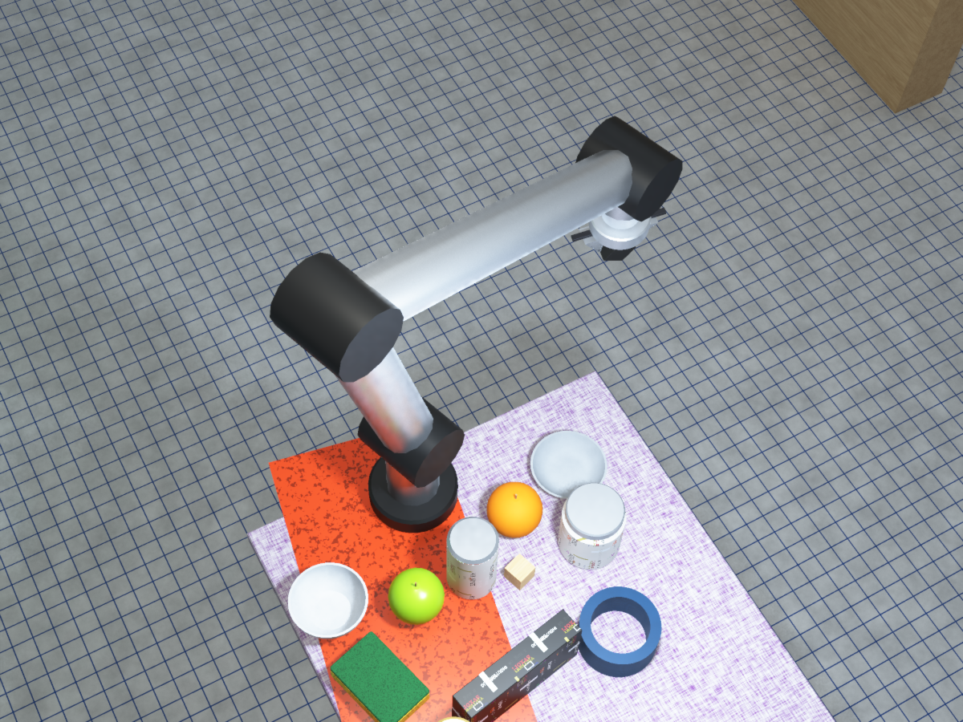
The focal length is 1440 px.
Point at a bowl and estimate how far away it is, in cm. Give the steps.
Position in the image: (327, 600)
Opposite edges: (300, 628), (356, 572)
Apparent span = √((356 − 300)² + (628 − 572)²) = 79 px
True span ≈ 10.0 cm
Distance = focal length × true span / apparent span = 1440 × 10.0 / 79 = 182.3 cm
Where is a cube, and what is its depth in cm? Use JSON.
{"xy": [519, 572], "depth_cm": 188.6}
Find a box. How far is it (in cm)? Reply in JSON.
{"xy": [518, 671], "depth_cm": 175.4}
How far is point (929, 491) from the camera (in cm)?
294.6
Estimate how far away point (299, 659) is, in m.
2.729
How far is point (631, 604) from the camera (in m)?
1.860
